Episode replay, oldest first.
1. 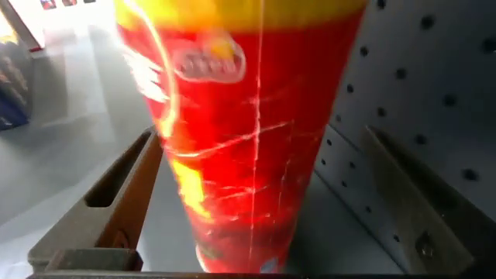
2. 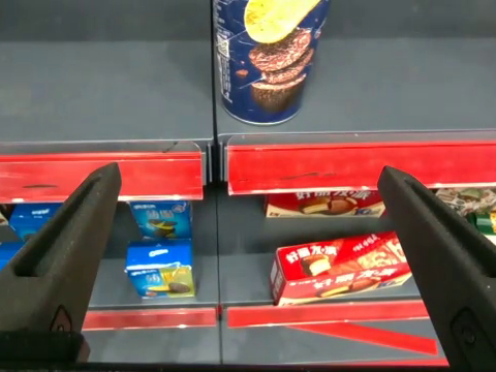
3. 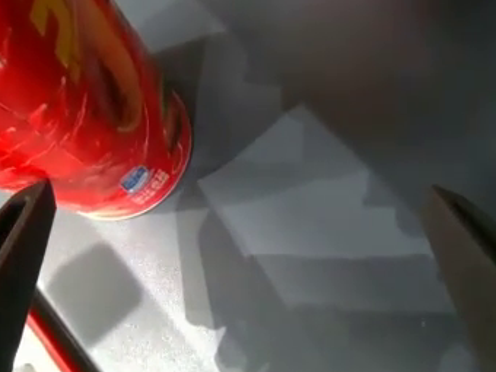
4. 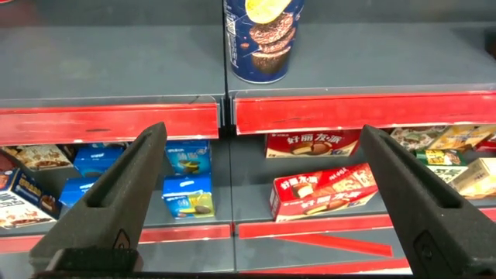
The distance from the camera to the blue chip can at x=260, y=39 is 0.24 m.
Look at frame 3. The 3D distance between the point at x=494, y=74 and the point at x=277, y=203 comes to 0.10 m.
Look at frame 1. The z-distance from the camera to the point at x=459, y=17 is 0.10 m.
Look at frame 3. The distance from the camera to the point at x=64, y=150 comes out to 0.12 m.
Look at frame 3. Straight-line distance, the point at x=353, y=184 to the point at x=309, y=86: 0.05 m.
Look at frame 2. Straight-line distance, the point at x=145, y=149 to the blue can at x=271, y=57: 0.11 m.
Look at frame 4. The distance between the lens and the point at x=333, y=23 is 0.34 m.
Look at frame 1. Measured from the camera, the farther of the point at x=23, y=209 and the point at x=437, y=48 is the point at x=23, y=209.
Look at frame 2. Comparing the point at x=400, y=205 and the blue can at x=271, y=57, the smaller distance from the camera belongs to the point at x=400, y=205.
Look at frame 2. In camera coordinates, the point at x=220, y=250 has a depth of 0.60 m.
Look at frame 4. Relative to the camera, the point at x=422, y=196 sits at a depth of 0.08 m.
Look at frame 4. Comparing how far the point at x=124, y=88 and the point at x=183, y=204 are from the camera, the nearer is the point at x=124, y=88.
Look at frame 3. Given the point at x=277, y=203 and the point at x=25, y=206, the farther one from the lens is the point at x=277, y=203.
